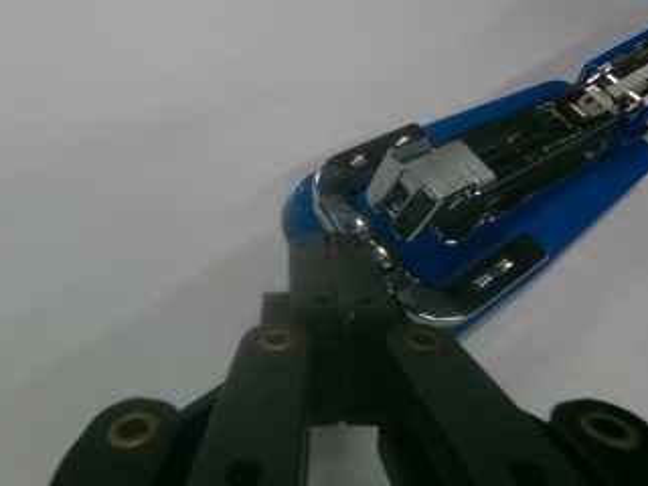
- Distance (the surface at 580,223, the surface at 227,69): 0.122 metres.
- more distant: the surface at 258,343 or the surface at 227,69: The surface at 227,69.
- the surface at 254,65 camera distance: 0.152 metres.
